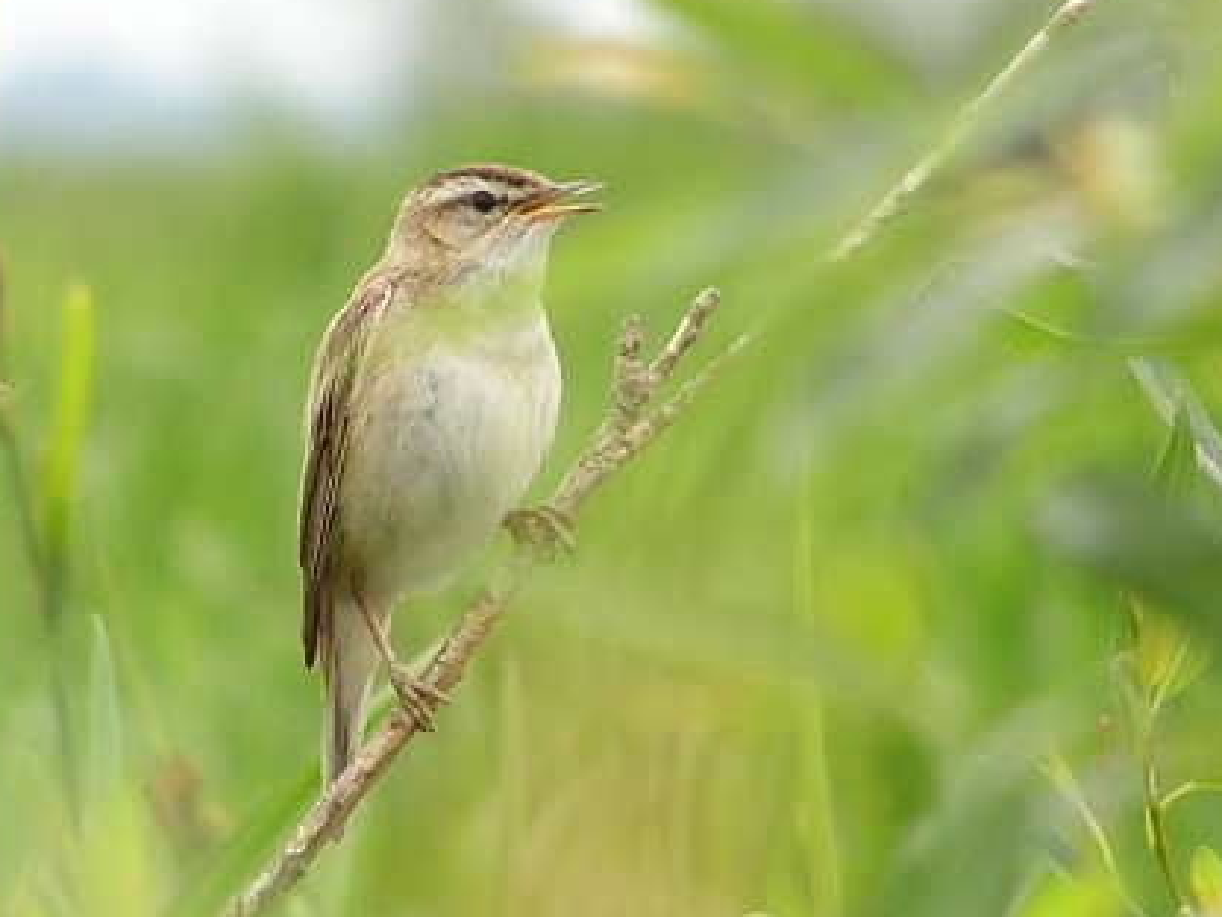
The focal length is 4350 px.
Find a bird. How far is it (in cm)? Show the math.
Location: (427, 421)
Endpoints: (327, 786), (503, 168)
Apparent size = √((503 - 327)² + (786 - 168)²) = 643 px
Physical size ≈ 11.0 cm
Distance = focal length × physical size / apparent size = 4350 × 11.0 / 643 = 74.4 cm
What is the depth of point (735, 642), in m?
0.374
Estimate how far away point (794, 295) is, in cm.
37.7
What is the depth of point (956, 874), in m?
0.367
